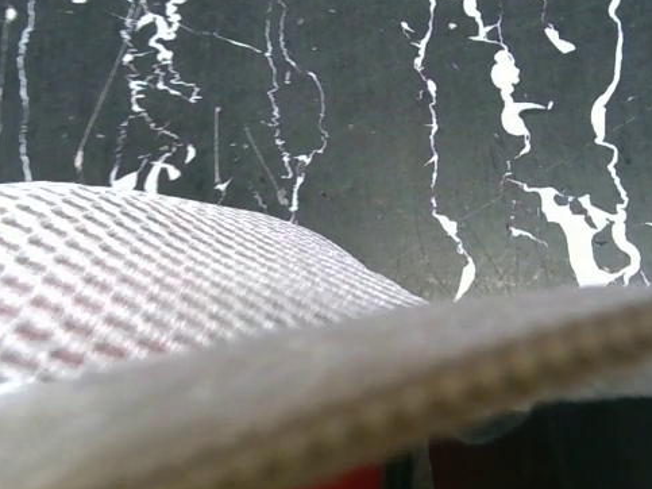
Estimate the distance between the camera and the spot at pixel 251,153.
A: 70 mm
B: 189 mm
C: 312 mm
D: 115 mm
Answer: B
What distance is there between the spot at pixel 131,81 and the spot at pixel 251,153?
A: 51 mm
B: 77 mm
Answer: A
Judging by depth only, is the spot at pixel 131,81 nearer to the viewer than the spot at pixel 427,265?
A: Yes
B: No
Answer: B
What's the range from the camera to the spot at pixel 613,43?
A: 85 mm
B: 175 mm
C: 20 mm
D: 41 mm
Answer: B
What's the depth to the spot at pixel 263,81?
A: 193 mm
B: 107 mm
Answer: A
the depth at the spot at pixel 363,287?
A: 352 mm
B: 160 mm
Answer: B
